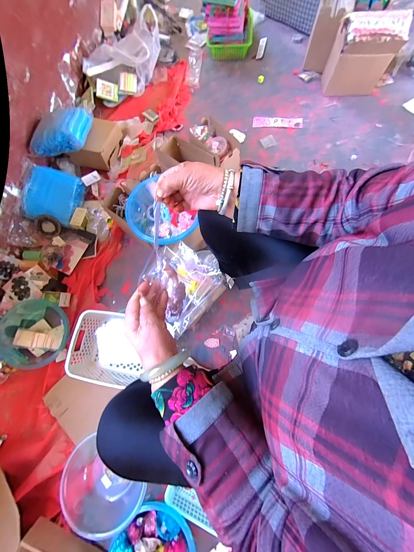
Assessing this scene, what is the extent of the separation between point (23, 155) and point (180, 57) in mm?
1068

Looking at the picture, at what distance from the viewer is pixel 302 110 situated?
3.501ft

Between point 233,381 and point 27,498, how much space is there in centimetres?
77.0

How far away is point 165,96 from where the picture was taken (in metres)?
1.141

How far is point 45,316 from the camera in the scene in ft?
2.580

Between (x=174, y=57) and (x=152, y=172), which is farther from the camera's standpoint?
(x=174, y=57)

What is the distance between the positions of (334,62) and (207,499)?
1.575 meters

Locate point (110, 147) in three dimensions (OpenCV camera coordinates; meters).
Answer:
(-0.446, -0.594, 0.983)

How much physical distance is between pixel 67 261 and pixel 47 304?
0.649ft

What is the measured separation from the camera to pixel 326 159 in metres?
0.996

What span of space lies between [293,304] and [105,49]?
1.576 metres

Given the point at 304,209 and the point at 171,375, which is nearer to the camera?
the point at 171,375

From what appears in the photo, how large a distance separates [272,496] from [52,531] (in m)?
0.767

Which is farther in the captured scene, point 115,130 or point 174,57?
point 174,57

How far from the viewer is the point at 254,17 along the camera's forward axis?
1.316 metres

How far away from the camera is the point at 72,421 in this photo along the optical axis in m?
0.687

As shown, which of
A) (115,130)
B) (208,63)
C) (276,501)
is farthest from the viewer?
(208,63)

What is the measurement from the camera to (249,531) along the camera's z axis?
0.220m

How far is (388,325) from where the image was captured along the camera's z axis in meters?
0.159

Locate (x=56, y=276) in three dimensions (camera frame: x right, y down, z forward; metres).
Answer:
(-0.593, 0.002, 0.839)

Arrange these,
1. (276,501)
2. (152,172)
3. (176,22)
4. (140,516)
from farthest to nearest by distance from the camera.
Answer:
(176,22), (152,172), (140,516), (276,501)

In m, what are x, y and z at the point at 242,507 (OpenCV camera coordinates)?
(0.038, 0.246, 0.226)

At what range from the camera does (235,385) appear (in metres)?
0.368
